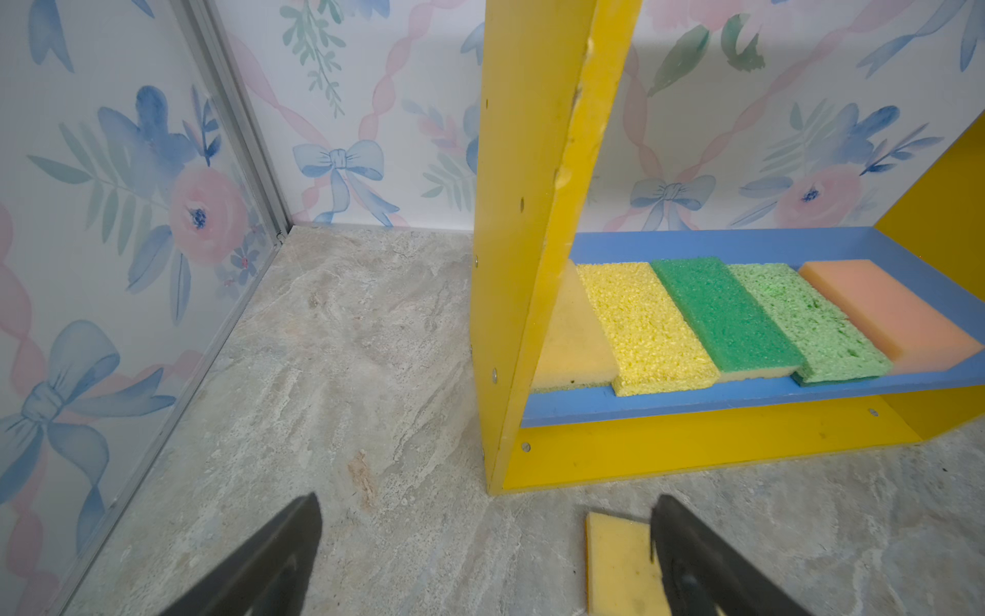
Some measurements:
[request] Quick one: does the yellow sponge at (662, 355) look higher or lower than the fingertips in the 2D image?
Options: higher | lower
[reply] higher
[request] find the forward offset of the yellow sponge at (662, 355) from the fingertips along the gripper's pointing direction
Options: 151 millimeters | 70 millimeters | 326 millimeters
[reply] 151 millimeters
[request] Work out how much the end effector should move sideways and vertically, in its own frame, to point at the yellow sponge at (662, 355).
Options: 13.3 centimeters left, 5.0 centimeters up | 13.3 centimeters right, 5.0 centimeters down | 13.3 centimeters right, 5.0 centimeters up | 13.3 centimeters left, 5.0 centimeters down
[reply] 13.3 centimeters right, 5.0 centimeters down
